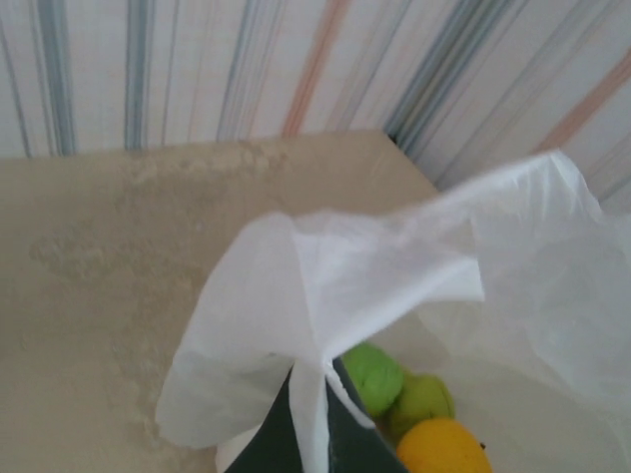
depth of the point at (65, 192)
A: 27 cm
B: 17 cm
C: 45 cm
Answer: C
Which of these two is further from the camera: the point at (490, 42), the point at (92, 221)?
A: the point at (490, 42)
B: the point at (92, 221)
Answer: A
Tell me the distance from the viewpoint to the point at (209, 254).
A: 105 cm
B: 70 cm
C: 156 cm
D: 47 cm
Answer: D
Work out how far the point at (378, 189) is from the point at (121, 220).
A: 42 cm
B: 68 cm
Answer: A
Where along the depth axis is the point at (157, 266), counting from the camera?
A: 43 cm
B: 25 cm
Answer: A
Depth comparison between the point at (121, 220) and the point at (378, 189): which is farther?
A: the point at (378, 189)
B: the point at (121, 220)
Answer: A
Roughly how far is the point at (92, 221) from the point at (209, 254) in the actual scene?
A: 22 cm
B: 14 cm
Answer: B
